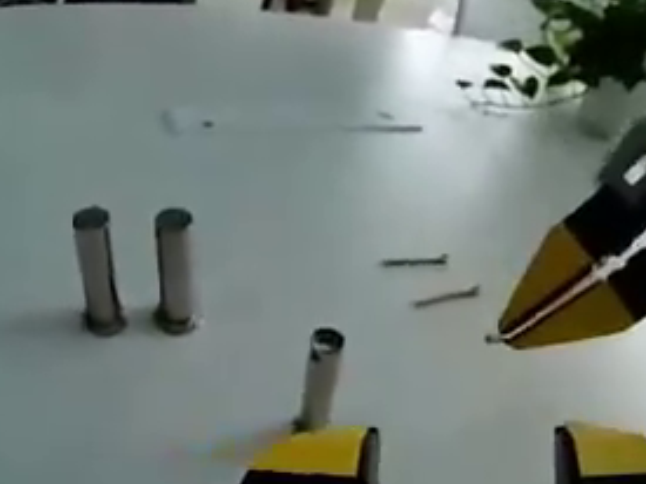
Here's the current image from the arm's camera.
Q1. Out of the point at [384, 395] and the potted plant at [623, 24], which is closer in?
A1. The point at [384, 395]

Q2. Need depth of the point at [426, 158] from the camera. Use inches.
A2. 20 inches

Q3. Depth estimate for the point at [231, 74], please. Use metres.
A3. 0.62 metres

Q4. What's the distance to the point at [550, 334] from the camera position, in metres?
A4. 0.17 metres

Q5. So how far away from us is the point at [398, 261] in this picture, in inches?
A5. 14 inches

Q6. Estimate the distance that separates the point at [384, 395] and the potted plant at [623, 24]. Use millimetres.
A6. 726 millimetres

